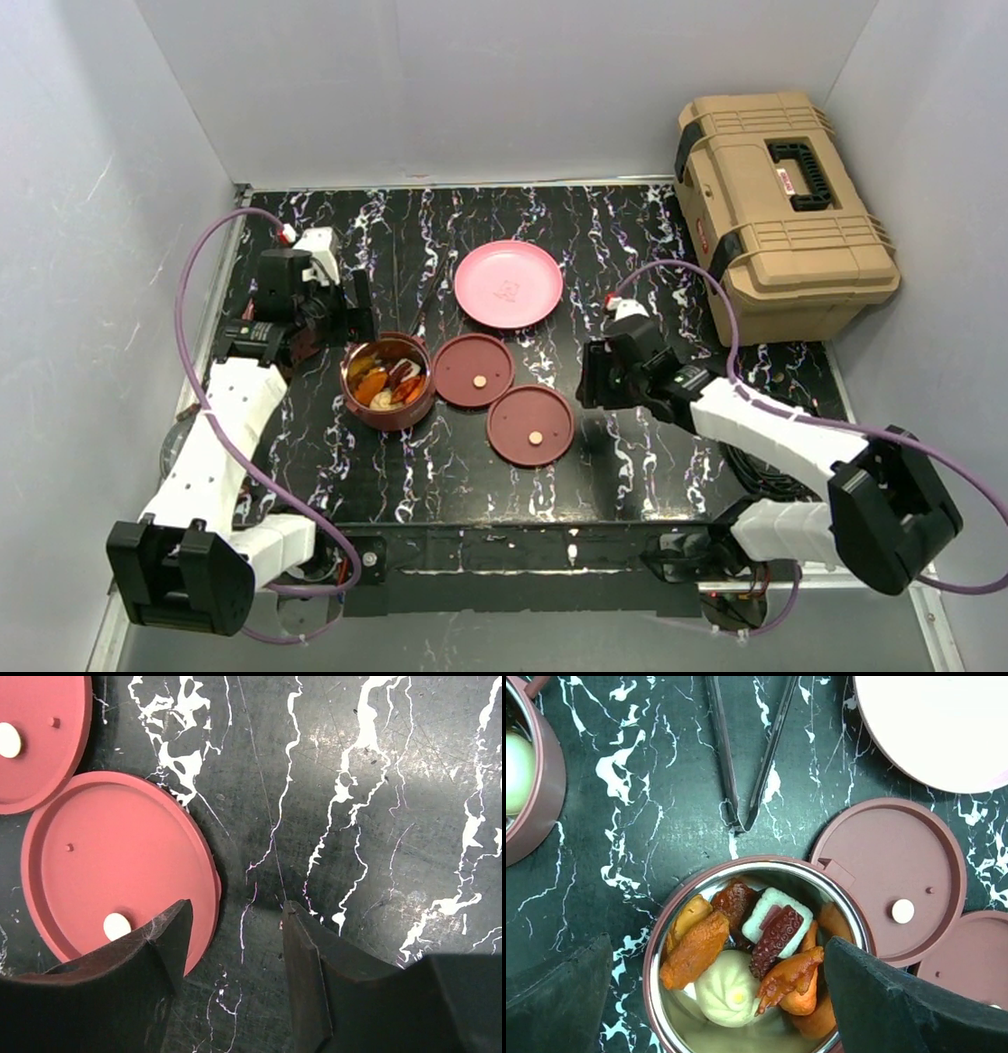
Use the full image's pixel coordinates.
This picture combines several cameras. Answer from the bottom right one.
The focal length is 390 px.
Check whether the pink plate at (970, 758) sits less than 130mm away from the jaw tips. no
